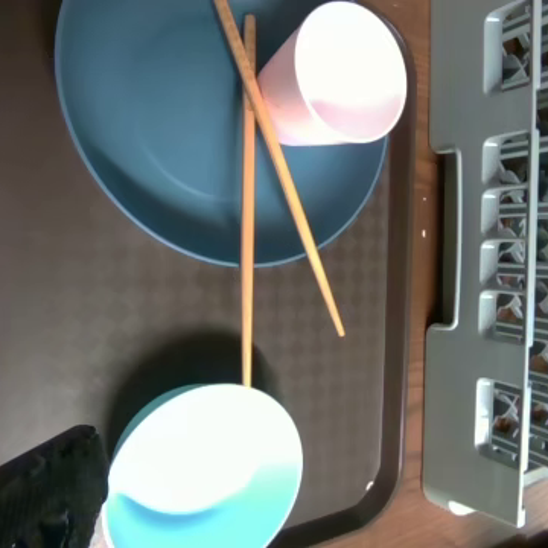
> right or left: where does the pink cup have to go to get to the blue plate @ (148,84)? Return JSON.
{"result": "left"}
> Camera directions only: what left/right, up/down and forward/back move takes the brown serving tray @ (75,317) to the blue plate @ (148,84)? Give it in m. Count right and up and forward as positive. Return JSON.
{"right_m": 0.038, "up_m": 0.139, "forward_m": 0.011}
> Which way, up or down in the image, would the brown serving tray @ (75,317) have to slide to end up at the pink cup? Return JSON.
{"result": "up"}
